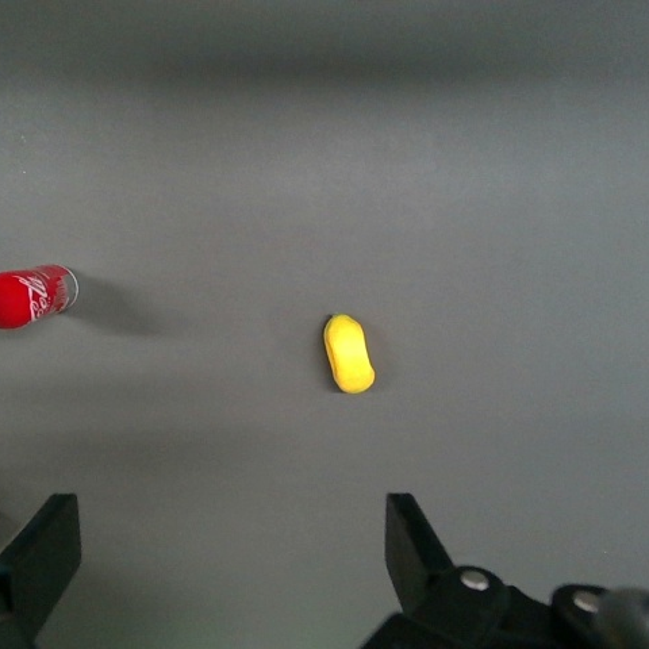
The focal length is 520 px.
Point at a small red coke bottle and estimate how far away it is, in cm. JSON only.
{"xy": [14, 298], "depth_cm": 44.3}
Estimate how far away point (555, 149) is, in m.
0.547
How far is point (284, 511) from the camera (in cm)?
61.8
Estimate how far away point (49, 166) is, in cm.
54.9
